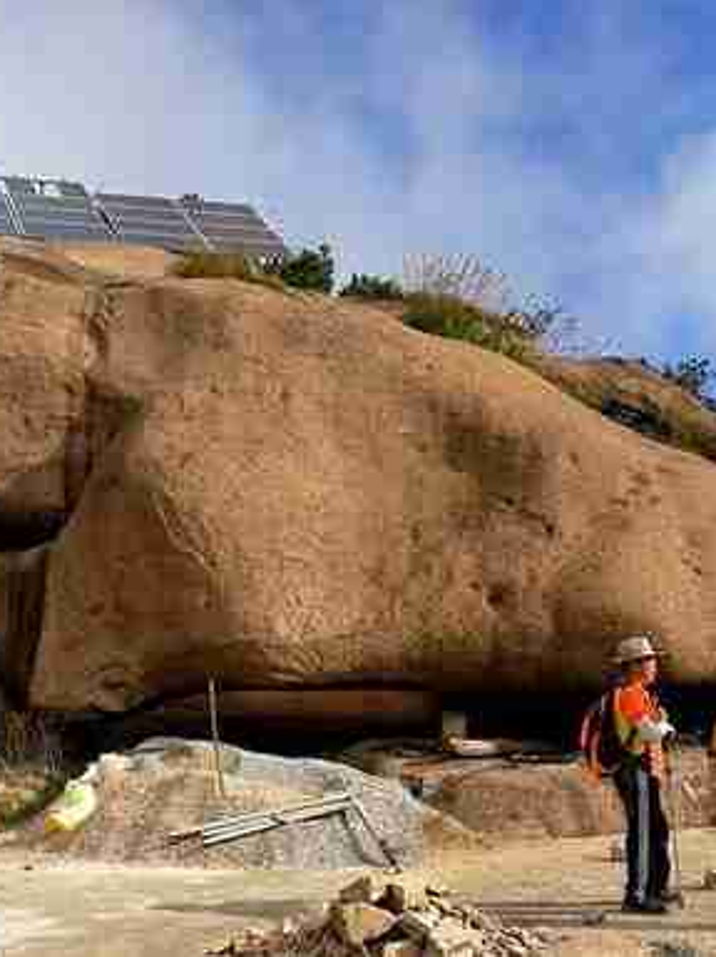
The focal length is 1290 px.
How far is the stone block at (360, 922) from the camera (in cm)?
619.9
